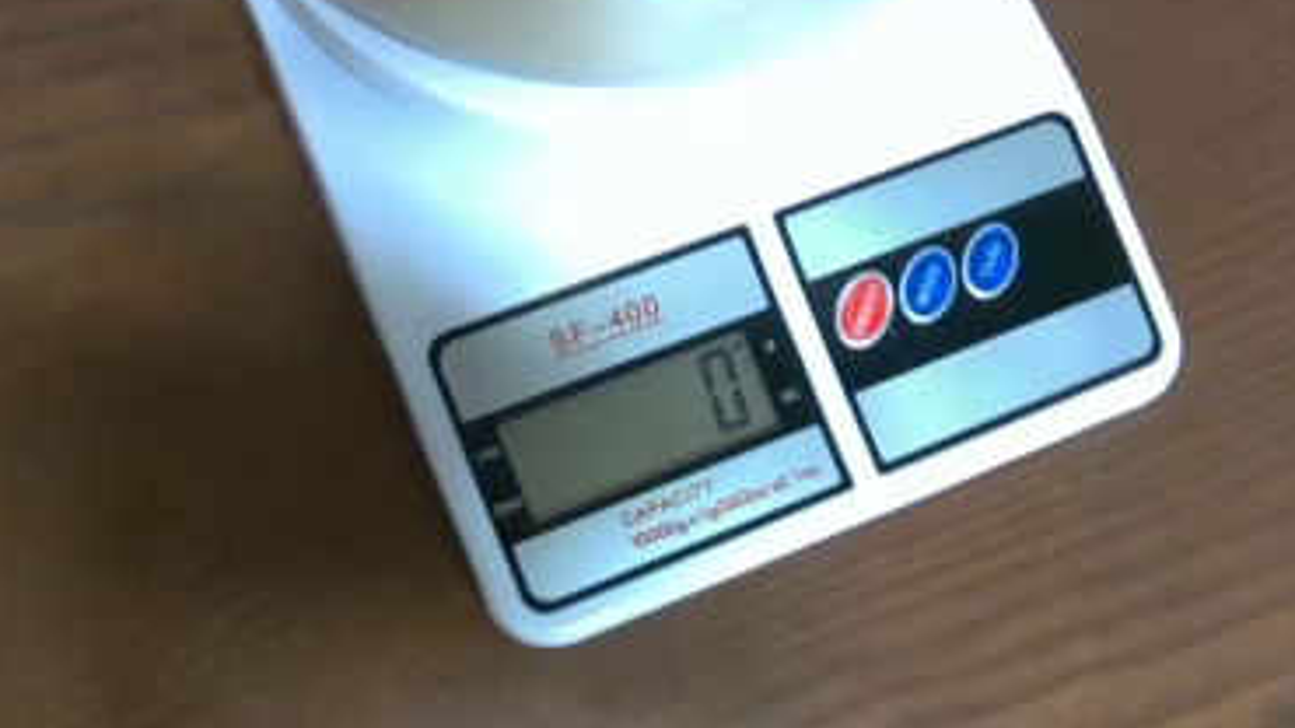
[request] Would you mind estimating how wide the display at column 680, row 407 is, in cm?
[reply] 2.0 cm
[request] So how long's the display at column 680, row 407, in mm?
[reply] 51 mm
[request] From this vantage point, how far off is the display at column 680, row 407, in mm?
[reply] 217 mm
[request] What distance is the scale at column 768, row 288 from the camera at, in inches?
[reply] 8.7 in
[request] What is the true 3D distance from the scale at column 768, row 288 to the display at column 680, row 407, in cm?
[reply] 3.0 cm
